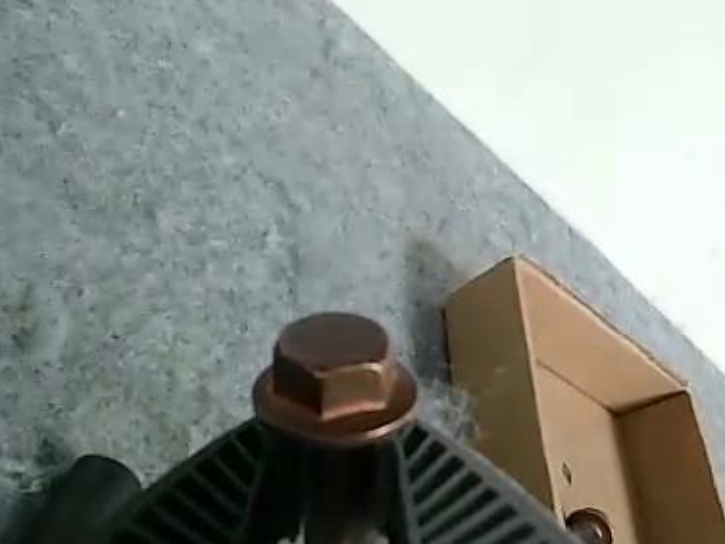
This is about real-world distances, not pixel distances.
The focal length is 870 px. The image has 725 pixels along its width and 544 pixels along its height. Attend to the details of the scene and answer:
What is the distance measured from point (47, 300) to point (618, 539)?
0.284 m

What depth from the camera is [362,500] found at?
0.355ft

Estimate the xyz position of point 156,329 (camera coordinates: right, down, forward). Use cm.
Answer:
(-5.8, 1.6, 24.4)

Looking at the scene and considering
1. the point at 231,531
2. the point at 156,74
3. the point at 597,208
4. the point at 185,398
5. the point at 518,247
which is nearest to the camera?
the point at 231,531

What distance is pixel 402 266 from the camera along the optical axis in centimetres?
36.8

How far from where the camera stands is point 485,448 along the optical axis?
0.319 meters

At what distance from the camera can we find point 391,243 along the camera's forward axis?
1.218ft

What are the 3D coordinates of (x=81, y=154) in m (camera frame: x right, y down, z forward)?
(-0.083, -0.035, 0.255)

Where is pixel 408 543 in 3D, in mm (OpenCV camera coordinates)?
(5, 30, 95)

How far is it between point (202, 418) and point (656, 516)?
266mm

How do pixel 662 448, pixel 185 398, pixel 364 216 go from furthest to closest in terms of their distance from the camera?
pixel 662 448
pixel 364 216
pixel 185 398

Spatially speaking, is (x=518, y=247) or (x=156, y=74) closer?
(x=156, y=74)

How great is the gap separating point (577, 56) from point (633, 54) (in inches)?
1.14

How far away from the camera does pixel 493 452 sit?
31.5cm

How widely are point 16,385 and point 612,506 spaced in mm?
294

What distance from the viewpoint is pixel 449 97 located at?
48.5 cm

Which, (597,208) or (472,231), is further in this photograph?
(597,208)

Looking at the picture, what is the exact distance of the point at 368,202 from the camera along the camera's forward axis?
37.2 centimetres

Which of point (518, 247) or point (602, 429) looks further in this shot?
point (518, 247)

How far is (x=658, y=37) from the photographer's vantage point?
18.12 inches

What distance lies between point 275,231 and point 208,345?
0.220 feet

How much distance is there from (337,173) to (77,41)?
122 mm

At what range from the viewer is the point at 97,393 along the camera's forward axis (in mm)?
218
